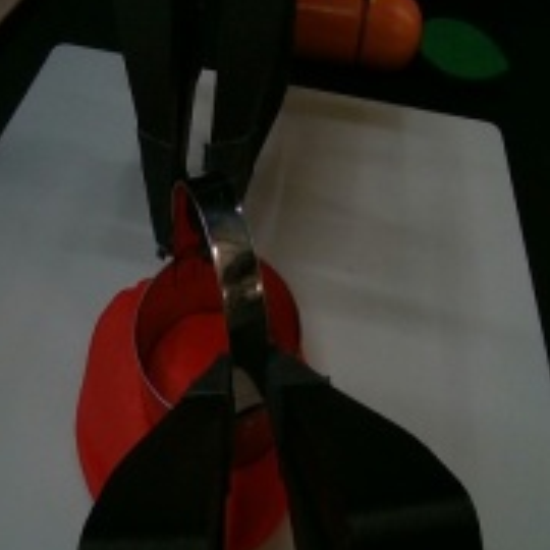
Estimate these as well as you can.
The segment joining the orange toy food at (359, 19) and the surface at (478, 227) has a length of 4.4 in.
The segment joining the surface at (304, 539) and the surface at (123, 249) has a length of 4.7 in.
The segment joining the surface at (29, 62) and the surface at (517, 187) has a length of 9.9 in.
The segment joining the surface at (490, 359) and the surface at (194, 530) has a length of 5.9 in.
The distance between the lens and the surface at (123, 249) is 7.5 in.
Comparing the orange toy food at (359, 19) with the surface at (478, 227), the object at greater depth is the orange toy food at (359, 19).
